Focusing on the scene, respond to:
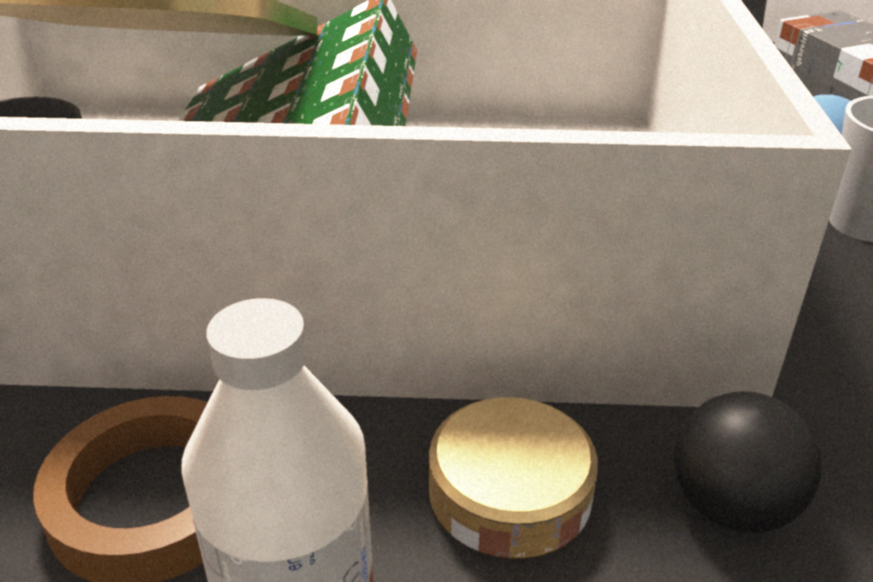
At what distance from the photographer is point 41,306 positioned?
19.21 inches

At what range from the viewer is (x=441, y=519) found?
43.5 centimetres

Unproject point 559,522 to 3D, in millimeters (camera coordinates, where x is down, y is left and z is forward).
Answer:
(110, -59, 412)

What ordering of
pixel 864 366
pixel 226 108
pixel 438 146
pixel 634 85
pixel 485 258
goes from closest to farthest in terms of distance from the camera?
pixel 438 146
pixel 485 258
pixel 864 366
pixel 226 108
pixel 634 85

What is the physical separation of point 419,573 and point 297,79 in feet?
1.212

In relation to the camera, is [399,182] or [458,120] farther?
[458,120]

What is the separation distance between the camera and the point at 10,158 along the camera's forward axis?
0.433m

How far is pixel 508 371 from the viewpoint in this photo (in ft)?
1.650

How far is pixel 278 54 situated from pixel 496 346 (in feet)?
1.170

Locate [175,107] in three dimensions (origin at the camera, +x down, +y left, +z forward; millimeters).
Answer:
(-176, 251, 835)

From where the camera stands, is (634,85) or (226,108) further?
(634,85)

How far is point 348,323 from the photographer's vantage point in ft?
1.596

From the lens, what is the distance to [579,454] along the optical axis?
435mm

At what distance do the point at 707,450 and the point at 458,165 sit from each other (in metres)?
0.181

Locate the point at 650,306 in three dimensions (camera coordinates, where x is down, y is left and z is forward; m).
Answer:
(0.009, -0.116, 0.471)

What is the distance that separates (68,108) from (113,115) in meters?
0.211

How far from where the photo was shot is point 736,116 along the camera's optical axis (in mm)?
547

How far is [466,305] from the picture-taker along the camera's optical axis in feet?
1.560

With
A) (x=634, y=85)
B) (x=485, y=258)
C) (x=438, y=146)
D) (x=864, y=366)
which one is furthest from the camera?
(x=634, y=85)

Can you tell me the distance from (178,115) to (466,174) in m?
0.484

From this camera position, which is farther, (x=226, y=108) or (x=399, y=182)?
(x=226, y=108)

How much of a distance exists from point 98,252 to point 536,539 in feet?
0.894

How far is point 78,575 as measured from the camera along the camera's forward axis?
1.365 ft
